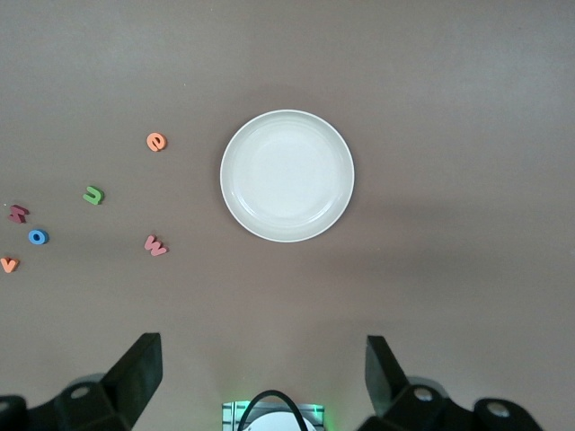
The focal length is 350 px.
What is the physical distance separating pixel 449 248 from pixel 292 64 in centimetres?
38.6

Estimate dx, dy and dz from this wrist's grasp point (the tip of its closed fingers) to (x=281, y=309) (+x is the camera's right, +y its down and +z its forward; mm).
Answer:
(-3, 101, 441)

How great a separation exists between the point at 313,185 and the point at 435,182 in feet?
0.633

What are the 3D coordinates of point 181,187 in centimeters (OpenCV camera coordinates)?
(-16.7, -4.6, 53.9)

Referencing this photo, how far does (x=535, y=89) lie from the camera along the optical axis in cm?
50.8

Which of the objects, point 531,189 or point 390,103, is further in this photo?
point 531,189

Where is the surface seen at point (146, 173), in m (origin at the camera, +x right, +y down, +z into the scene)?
(-0.219, -0.066, 0.532)

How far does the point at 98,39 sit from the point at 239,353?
545 mm

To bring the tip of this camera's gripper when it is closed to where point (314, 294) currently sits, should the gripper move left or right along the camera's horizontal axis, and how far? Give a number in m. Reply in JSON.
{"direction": "right", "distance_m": 0.053}

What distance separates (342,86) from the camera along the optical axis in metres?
0.501

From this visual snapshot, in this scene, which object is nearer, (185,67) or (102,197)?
(185,67)

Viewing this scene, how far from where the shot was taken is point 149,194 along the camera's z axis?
1.777 ft

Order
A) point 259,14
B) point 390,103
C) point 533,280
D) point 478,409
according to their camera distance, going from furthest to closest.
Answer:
point 533,280
point 390,103
point 259,14
point 478,409

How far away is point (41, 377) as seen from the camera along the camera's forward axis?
25.02 inches

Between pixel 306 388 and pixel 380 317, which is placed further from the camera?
pixel 306 388

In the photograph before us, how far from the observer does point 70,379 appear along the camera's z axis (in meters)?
0.639

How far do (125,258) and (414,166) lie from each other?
0.488 metres

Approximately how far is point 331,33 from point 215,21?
6.32 inches

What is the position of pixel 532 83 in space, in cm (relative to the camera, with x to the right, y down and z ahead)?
(35.7, -19.6, 50.6)

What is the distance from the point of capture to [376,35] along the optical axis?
483mm

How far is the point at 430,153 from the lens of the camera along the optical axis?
20.94 inches

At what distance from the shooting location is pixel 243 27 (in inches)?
18.75

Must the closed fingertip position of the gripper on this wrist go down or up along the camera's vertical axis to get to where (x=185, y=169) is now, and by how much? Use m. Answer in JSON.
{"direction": "up", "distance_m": 0.133}

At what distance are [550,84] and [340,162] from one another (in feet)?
1.075

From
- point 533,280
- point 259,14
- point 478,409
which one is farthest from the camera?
point 533,280

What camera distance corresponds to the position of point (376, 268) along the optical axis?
23.06 inches

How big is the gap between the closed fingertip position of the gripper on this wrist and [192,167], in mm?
415
